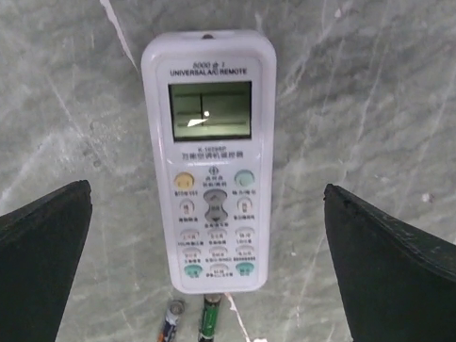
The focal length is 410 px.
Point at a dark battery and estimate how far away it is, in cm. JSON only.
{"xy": [207, 322], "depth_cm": 23.9}
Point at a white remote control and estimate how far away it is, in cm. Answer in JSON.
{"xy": [207, 68], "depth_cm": 14.6}
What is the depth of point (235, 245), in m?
0.190
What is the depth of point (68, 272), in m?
0.129
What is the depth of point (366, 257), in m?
0.104
